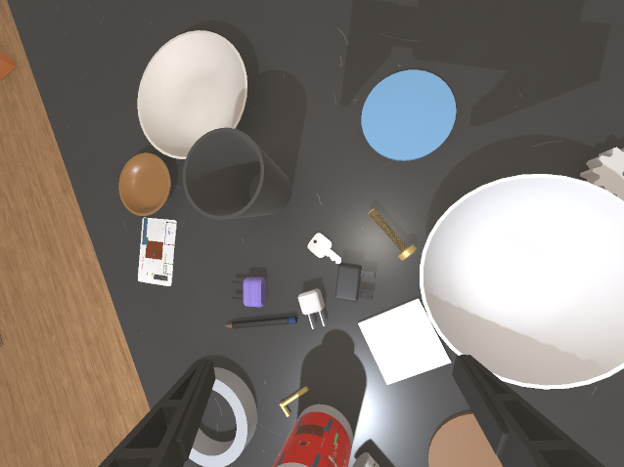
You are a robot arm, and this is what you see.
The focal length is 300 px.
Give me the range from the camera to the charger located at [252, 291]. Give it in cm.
33 centimeters
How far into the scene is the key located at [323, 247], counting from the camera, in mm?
326 millimeters
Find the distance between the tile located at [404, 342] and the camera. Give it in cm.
30 centimeters
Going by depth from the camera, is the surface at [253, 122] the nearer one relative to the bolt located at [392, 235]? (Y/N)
N
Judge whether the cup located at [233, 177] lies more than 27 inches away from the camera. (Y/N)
N
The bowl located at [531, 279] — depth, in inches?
11 inches
